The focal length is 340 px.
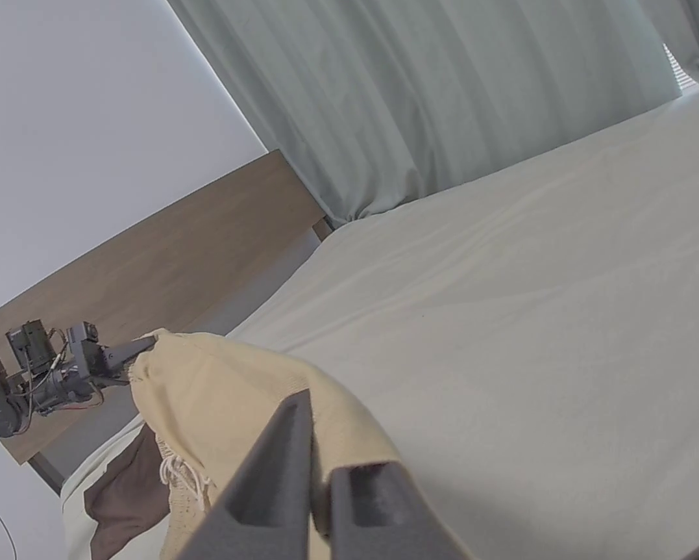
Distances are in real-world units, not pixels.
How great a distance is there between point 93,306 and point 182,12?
1.40 metres

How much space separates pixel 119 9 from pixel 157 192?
0.96 metres

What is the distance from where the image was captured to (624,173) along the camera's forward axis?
56.0 centimetres

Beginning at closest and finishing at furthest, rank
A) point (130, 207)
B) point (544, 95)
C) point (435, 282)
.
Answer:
point (435, 282) < point (544, 95) < point (130, 207)

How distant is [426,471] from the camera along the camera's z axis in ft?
1.14

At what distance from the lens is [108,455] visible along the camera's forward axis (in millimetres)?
710

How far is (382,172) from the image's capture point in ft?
4.28

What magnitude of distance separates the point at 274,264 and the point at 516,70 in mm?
1135

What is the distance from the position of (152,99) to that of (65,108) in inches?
14.32

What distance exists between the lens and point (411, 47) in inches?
36.61

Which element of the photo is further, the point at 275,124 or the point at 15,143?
the point at 275,124

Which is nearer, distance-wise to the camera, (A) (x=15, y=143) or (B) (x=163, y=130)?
(A) (x=15, y=143)

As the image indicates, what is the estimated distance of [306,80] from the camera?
1.20 metres

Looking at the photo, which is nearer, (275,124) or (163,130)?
(163,130)

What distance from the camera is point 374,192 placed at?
1.38 metres

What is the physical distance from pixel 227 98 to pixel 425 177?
101.5cm

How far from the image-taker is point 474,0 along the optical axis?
747mm

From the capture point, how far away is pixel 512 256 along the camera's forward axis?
0.59 metres

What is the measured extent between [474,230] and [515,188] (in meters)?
0.21

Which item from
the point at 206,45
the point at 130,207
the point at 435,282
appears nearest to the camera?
the point at 435,282

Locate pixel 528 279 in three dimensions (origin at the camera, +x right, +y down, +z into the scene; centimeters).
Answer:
(28.9, 0.6, 51.6)

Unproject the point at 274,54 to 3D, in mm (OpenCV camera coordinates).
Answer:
(-302, -919, 1165)

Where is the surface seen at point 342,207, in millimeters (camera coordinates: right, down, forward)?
(-30, -325, 1497)
